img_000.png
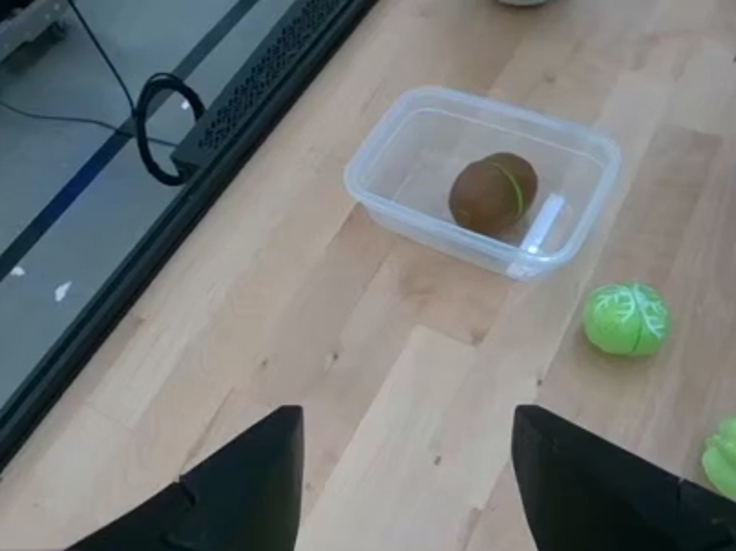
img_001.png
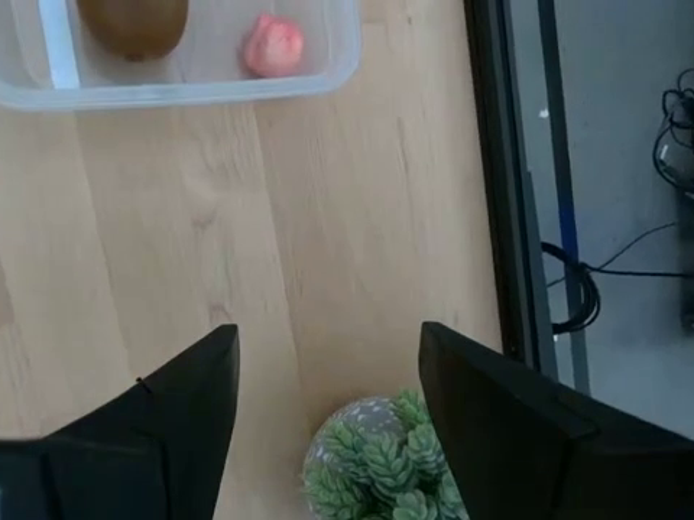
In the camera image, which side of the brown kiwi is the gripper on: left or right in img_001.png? Right.
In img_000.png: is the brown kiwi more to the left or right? Right.
